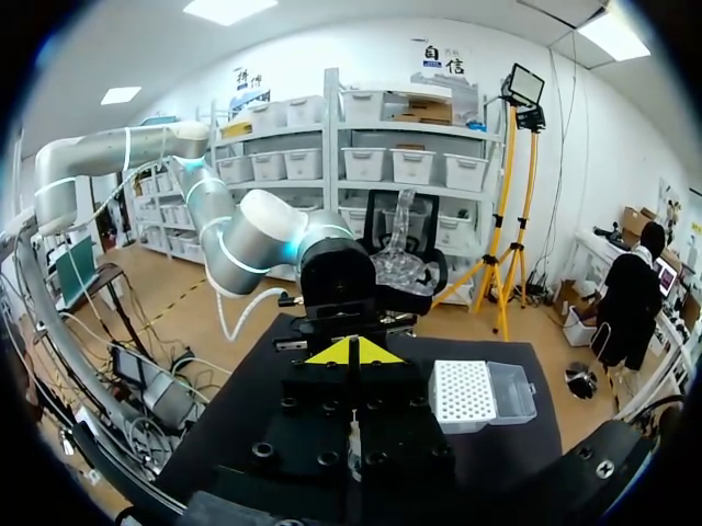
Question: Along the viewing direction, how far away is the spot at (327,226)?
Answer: 34.4 cm

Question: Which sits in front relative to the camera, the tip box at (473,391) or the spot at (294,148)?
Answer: The tip box at (473,391)

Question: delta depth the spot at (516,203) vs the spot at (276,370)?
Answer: 124.2 cm

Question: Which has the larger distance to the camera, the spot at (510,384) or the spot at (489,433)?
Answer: The spot at (510,384)

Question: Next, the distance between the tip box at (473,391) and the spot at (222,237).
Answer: 47.1 cm

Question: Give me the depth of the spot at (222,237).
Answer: 30.9 cm

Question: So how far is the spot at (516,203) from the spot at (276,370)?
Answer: 213.9 cm

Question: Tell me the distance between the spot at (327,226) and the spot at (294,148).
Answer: 195.2 cm

